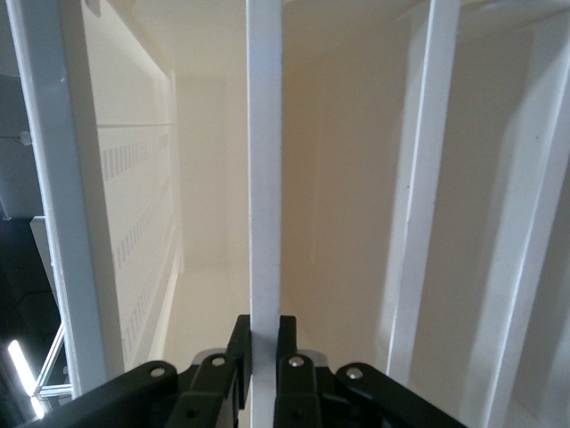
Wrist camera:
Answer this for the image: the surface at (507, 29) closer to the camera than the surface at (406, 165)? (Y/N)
N
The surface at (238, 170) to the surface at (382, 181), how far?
About 33.5 centimetres
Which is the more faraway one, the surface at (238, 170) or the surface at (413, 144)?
The surface at (238, 170)
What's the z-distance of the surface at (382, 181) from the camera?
About 17.4 centimetres
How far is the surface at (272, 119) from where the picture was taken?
About 11.1 centimetres
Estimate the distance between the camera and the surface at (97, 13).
About 13.0 centimetres
